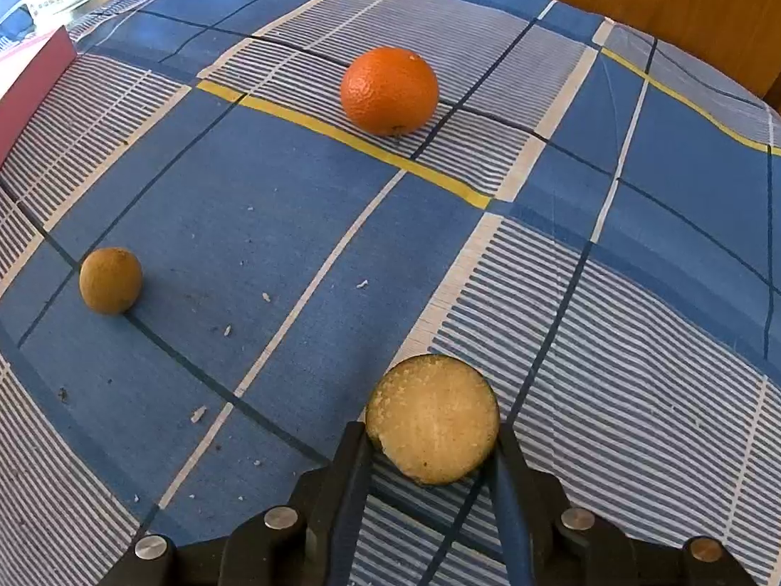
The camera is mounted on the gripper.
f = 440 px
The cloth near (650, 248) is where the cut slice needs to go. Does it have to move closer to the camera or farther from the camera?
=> farther
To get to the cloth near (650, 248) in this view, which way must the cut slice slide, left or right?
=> right
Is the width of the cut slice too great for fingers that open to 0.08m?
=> No.
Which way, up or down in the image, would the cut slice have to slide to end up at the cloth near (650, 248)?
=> up
